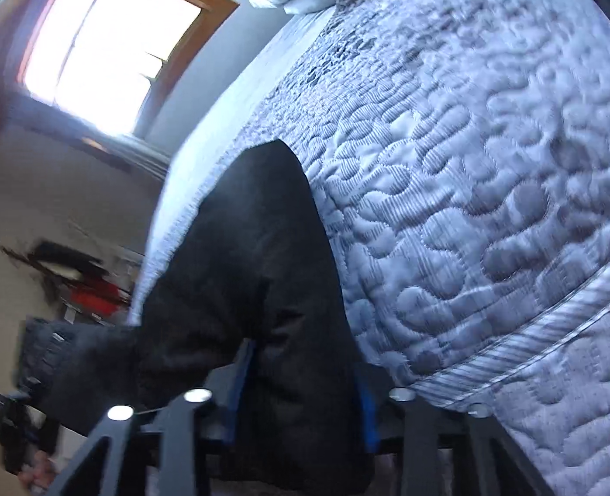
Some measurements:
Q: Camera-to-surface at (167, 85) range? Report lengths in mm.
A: 1551 millimeters
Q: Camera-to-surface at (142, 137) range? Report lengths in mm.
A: 1778 millimeters
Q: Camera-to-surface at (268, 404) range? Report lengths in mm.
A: 100 millimeters
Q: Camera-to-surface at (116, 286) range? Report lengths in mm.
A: 1999 millimeters
